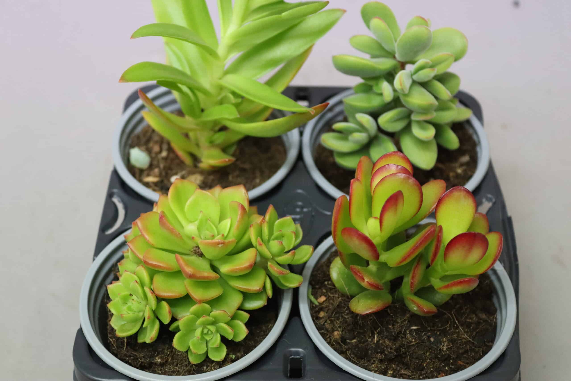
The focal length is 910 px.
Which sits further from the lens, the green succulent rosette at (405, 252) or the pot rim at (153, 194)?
pot rim

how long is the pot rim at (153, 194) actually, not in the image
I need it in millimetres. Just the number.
88

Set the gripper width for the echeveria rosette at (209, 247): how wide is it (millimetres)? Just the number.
70

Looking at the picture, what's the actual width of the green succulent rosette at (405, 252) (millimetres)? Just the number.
64

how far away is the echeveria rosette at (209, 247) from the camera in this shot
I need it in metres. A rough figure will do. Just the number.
0.35

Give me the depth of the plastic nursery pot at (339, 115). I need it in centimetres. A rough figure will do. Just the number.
47

